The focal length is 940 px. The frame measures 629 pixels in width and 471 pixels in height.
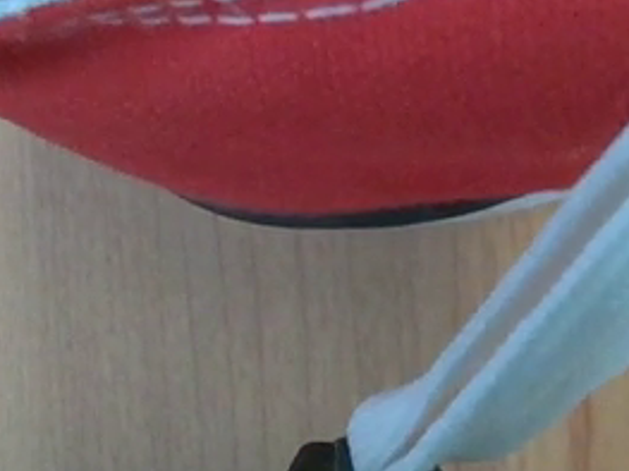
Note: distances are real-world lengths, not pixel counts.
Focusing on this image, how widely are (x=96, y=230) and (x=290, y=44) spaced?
9.9 centimetres

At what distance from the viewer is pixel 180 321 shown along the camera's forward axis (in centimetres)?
14.9

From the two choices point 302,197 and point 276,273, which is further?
point 276,273

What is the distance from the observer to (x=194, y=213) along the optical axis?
5.78 inches

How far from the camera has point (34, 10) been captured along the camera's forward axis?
0.236 ft

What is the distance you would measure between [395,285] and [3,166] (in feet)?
0.263

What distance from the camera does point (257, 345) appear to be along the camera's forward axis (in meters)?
0.141

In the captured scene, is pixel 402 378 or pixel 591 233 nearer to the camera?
pixel 591 233

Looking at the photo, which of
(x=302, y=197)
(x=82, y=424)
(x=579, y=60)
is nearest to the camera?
(x=579, y=60)

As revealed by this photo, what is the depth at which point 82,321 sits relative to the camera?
160mm

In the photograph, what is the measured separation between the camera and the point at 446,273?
12.5cm

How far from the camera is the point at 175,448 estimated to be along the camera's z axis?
0.150 meters

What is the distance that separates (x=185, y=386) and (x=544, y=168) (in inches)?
3.57

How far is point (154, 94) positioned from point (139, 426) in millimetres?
92

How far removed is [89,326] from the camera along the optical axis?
159 millimetres

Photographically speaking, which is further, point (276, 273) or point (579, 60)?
point (276, 273)

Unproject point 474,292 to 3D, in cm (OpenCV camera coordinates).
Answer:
(2.1, 0.7, 12.3)

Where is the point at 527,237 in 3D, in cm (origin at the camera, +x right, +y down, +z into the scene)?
(2.7, 0.0, 11.8)

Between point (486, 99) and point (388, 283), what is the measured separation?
6.8 centimetres

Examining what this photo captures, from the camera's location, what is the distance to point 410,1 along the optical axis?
0.197 ft

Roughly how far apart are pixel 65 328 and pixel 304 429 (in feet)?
0.161

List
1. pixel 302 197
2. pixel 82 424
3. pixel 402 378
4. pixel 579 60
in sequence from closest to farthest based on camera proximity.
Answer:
1. pixel 579 60
2. pixel 302 197
3. pixel 402 378
4. pixel 82 424

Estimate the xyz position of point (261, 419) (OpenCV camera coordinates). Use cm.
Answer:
(-0.8, 2.7, 14.1)
